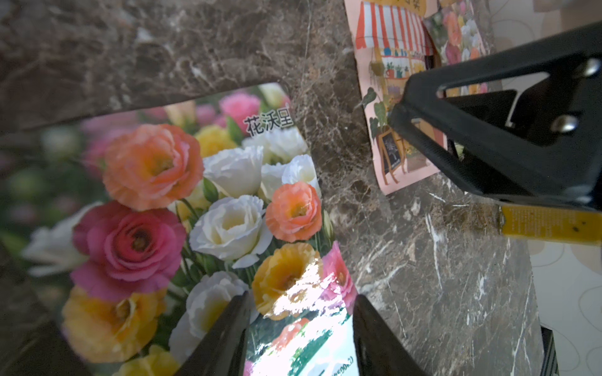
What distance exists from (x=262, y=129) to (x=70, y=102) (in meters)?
0.069

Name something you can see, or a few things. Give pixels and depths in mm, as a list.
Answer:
- marble tabletop (423, 260): 183 mm
- flower-print seed packet (195, 211): 89 mm

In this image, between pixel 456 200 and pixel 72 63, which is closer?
pixel 72 63

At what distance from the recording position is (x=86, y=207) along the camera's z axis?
0.071m

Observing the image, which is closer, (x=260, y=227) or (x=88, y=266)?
(x=88, y=266)

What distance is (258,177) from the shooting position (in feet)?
0.340

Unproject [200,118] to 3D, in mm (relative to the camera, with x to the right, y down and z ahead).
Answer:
(-43, -28, 92)

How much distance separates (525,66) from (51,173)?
18.8cm

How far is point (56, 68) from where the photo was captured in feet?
0.232

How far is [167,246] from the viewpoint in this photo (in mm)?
83

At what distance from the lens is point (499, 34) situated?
36.2 centimetres

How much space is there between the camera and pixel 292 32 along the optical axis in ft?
0.401

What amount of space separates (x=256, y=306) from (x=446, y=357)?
21.0cm

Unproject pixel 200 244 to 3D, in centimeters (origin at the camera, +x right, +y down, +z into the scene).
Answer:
(-4.1, 2.3, 8.9)

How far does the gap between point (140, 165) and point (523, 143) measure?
157 mm

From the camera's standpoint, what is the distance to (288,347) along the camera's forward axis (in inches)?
4.23

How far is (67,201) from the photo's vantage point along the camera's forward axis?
0.227 feet
